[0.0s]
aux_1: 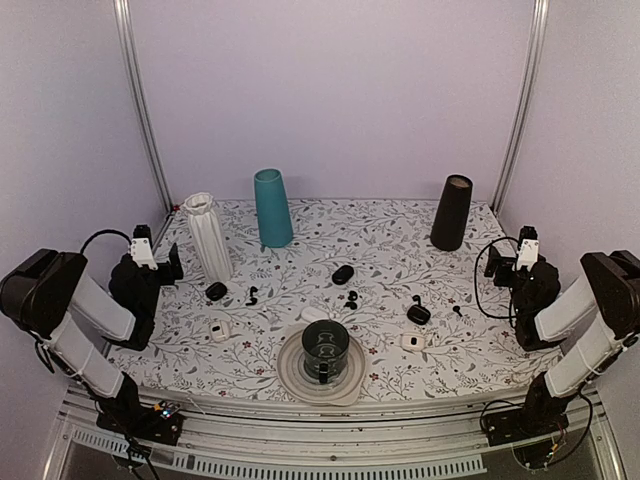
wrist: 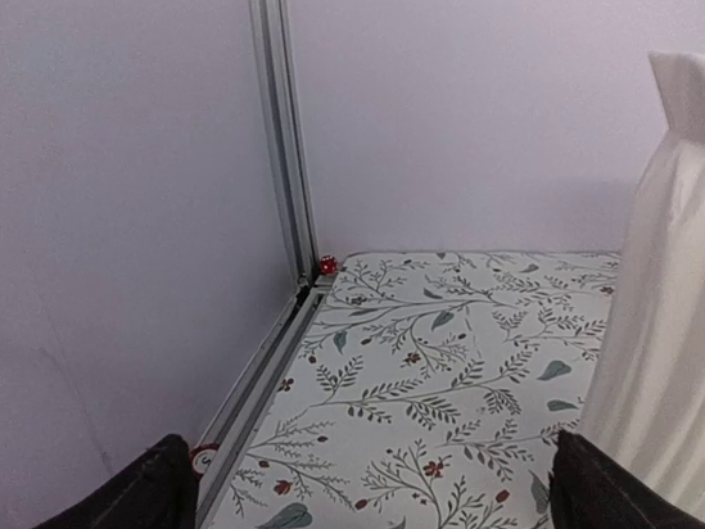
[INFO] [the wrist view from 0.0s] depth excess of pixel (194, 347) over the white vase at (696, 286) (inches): 9.8
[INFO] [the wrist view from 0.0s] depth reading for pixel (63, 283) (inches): 8.4
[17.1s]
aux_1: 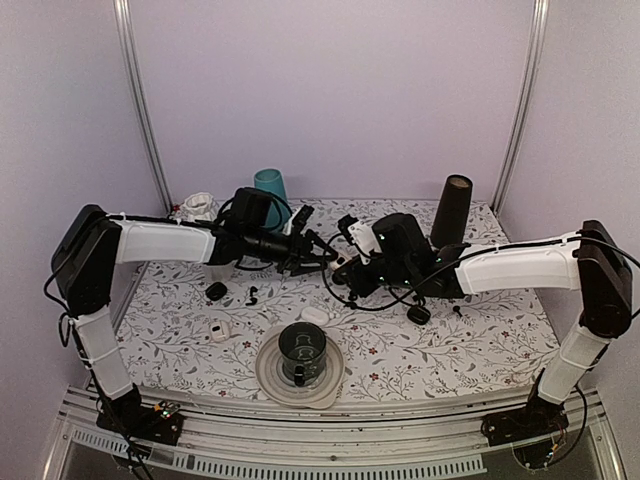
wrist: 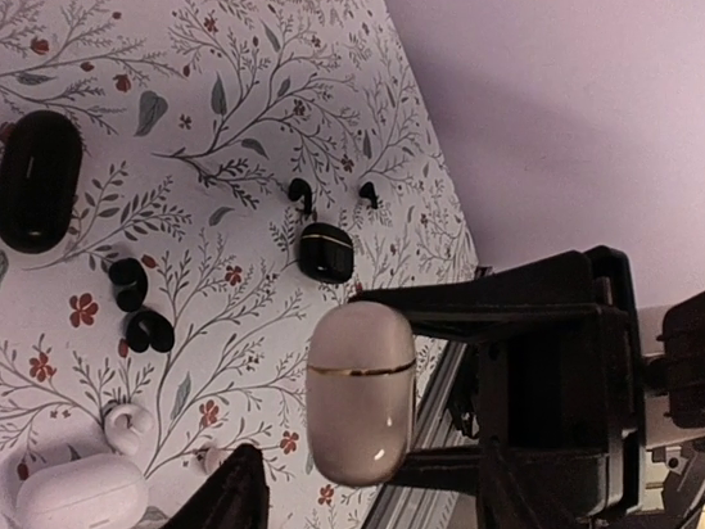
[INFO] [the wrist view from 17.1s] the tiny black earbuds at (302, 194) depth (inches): 12.9
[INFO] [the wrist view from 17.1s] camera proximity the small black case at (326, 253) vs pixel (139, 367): pixel (139, 367)
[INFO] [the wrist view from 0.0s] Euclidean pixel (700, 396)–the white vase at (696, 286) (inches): 1.3
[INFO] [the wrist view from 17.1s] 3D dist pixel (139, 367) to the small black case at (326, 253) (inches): 6.4
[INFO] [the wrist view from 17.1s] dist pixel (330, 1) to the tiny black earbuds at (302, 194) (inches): 9.8
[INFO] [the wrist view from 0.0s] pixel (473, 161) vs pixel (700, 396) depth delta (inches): 14.4
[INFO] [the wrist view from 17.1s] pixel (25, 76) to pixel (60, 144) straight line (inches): 2.0
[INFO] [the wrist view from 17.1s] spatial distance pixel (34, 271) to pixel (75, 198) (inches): 1.7
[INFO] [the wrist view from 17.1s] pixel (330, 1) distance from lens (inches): 16.5
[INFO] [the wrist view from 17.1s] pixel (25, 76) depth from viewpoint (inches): 6.5
